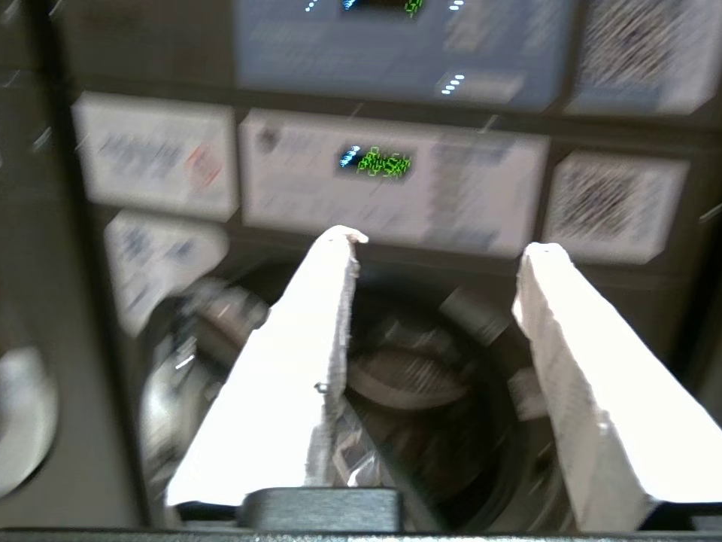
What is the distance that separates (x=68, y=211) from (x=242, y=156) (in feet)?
0.798

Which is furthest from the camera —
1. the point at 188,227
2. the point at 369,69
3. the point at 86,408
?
the point at 86,408

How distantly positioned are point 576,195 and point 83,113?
1.600 ft

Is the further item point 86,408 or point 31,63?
point 86,408

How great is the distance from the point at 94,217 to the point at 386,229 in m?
0.338

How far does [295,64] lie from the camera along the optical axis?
431 mm

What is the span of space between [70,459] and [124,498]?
0.104 m

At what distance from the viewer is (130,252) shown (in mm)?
577

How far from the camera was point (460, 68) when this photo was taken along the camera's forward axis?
397 mm

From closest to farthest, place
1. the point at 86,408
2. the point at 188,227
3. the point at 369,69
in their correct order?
the point at 369,69 < the point at 188,227 < the point at 86,408

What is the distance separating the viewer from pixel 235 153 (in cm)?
48.1

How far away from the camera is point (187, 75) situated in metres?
0.464

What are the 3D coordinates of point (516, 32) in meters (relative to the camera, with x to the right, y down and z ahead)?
(0.122, -0.188, 0.378)

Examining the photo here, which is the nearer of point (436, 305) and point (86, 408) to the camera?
point (436, 305)

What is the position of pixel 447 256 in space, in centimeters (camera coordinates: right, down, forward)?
(8.4, -1.4, 47.1)

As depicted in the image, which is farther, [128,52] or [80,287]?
[80,287]

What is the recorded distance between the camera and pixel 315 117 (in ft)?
1.459

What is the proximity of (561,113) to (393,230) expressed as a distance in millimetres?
180

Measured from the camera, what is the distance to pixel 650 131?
38.3 centimetres

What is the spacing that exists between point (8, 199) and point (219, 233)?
0.284m

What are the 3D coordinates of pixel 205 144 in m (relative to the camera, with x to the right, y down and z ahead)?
(-0.150, -0.123, 0.486)

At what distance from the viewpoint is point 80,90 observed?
0.509m

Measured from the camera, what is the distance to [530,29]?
0.375 m
